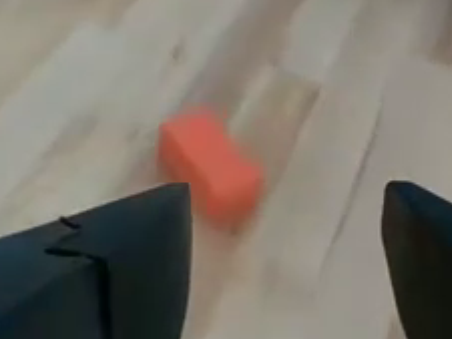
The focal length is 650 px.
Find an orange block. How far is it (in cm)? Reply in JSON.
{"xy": [203, 161], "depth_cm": 36.4}
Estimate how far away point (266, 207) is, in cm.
38.7
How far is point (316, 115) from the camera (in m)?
0.445
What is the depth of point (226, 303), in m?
0.340
